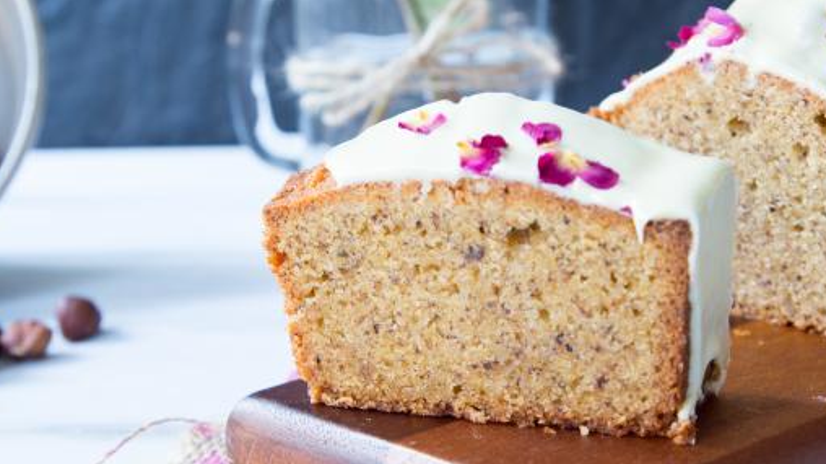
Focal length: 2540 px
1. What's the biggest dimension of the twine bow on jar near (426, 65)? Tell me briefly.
Around 8.2 cm long.
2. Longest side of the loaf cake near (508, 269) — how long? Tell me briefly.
close to 10.5 cm
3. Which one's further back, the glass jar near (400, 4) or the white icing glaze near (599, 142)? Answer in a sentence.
The glass jar is the farther one.
